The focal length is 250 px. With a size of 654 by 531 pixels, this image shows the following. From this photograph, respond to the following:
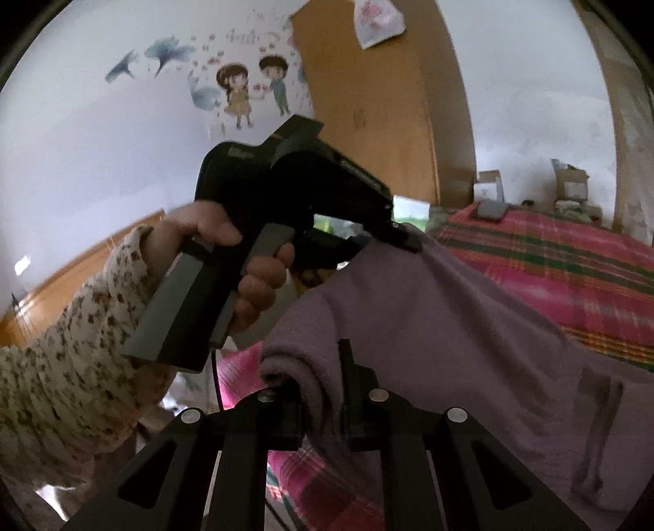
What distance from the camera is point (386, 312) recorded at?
159 mm

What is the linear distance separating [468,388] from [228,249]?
151mm

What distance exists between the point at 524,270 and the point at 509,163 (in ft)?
4.293

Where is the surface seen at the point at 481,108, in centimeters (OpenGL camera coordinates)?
(92.3, 102.1, -102.0)

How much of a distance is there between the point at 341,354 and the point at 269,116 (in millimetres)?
1586

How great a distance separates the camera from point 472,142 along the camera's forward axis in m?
1.163

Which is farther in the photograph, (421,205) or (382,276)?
(421,205)

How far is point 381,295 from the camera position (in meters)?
0.166

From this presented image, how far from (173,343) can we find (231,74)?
1.614m

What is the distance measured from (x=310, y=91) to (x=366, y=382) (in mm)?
1753

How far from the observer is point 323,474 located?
13.8 centimetres

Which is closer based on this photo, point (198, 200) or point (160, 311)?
point (160, 311)

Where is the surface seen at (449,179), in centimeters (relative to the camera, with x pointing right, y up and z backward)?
(61.7, 50.2, -107.8)

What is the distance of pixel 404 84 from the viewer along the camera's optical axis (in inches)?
33.26

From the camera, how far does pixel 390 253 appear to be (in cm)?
19.0

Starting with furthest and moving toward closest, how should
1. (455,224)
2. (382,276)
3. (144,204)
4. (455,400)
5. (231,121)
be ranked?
(231,121) > (144,204) > (455,224) > (382,276) > (455,400)

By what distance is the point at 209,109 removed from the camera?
1046 millimetres

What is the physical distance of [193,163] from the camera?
1.109 m

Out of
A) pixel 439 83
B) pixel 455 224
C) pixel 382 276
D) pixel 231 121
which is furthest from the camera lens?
pixel 231 121

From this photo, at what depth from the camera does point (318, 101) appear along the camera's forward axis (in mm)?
1300

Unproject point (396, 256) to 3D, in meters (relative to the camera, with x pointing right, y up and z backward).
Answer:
(0.054, 0.018, -0.189)

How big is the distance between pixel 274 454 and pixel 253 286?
0.138m

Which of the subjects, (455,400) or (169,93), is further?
(169,93)
